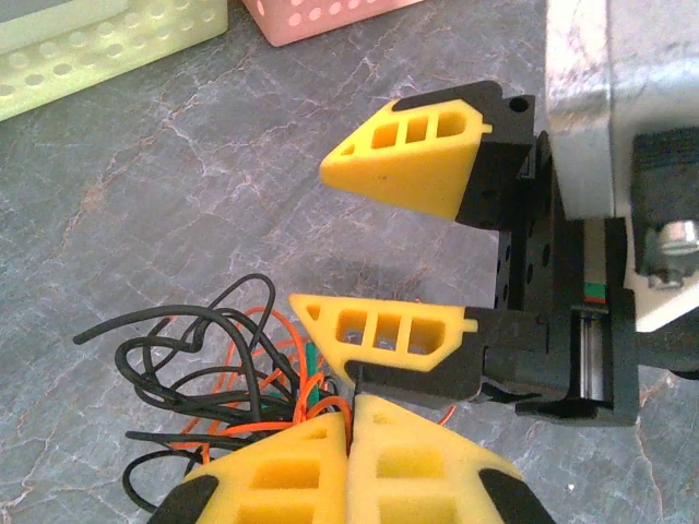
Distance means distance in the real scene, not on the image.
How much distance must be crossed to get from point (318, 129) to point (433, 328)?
0.612 ft

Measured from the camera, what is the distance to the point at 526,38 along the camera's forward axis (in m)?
0.333

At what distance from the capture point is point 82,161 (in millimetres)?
239

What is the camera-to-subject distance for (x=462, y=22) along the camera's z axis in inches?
12.79

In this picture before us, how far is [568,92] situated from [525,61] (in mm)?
305

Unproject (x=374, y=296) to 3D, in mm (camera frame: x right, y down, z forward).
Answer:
(17, 19, 247)

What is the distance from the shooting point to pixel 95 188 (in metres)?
0.236

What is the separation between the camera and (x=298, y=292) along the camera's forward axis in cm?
24.0

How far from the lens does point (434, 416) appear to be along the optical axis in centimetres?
23.2

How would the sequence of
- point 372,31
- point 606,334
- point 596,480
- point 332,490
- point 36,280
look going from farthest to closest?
point 372,31
point 596,480
point 36,280
point 606,334
point 332,490

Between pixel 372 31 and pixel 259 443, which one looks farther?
pixel 372 31

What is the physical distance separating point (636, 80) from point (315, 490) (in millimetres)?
76

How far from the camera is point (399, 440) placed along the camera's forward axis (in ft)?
0.227

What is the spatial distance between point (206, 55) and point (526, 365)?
0.876 ft

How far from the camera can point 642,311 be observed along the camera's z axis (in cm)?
11.9

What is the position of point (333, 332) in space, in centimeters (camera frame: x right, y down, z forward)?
(-0.3, 2.2, 13.4)

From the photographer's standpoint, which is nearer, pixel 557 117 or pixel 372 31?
pixel 557 117
